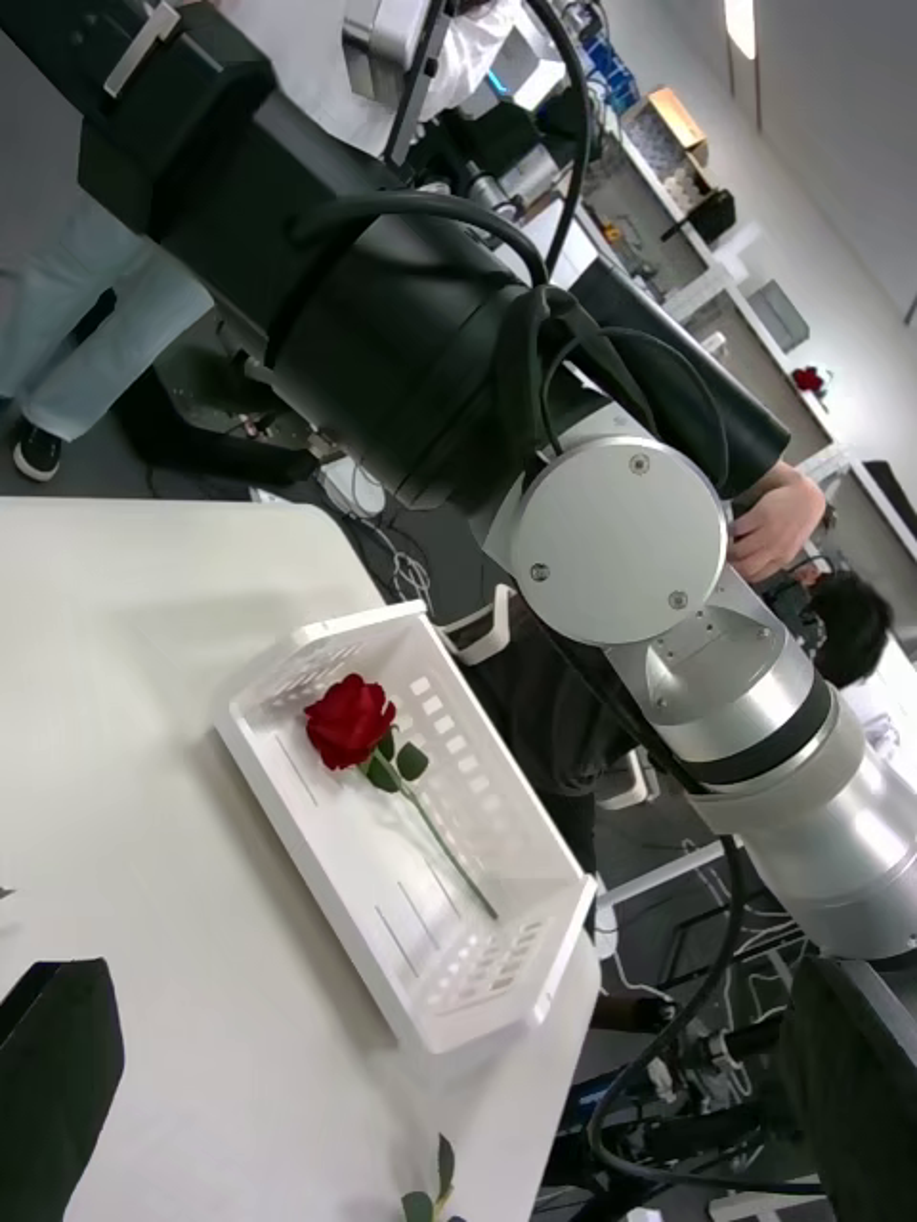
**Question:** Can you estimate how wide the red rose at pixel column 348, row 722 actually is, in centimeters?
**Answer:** Roughly 8.3 cm.

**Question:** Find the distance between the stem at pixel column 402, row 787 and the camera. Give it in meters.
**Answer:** Roughly 0.765 m.

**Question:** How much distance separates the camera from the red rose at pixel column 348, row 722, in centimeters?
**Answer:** Roughly 70.5 cm.

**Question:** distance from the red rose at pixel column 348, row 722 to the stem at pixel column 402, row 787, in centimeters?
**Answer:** Roughly 10.7 cm.

